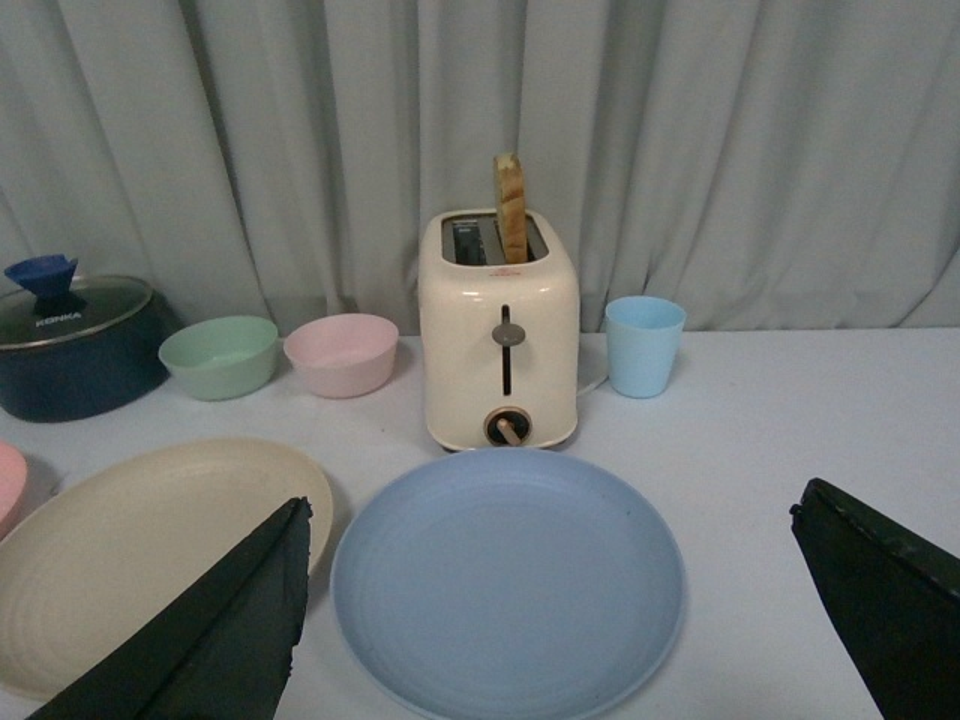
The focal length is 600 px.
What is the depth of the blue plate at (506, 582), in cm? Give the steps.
Real size: about 22.1 cm
Opposite edges: (332, 584), (684, 584)
Size in pixels = 684 - 332 = 352 px
Distance = focal length * real size / size in pixels = 600 * 22.1 / 352 = 37.7 cm
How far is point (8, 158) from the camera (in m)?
0.580
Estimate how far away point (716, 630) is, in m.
0.368
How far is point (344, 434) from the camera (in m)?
0.553
